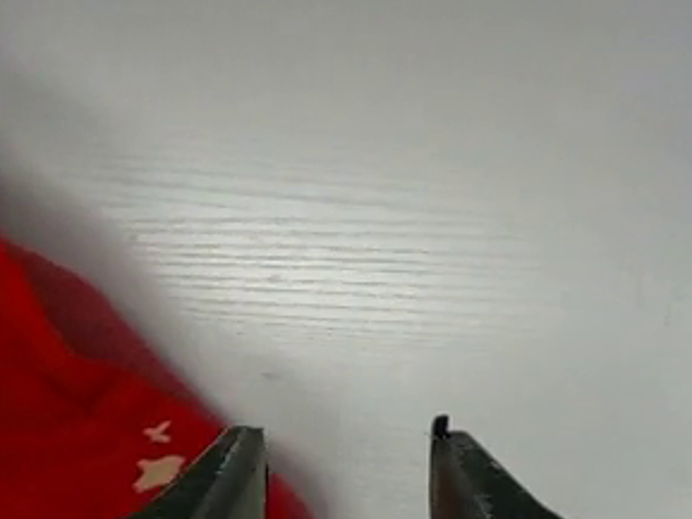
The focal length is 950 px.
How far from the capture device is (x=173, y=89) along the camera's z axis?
39.1cm

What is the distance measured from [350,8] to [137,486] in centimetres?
20.0

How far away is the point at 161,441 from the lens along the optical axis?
0.305m

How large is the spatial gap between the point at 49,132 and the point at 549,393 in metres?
0.234

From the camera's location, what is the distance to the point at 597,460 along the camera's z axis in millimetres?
317

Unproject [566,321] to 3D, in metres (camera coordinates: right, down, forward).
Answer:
(0.077, 0.022, 0.329)

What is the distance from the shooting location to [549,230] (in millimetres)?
337

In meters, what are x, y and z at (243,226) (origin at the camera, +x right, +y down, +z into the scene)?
(-0.040, -0.013, 0.371)

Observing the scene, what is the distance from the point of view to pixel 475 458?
12.6 cm

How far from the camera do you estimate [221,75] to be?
0.386m

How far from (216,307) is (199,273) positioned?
0.015 meters

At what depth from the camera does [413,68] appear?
0.363m

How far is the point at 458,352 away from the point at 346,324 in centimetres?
4.4

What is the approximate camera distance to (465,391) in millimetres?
335

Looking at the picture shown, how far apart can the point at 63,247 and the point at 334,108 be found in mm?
126

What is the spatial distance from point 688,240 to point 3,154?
28.0cm

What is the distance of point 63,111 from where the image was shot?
40.4cm

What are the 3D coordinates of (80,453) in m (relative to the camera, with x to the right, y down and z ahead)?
(-0.085, 0.062, 0.297)
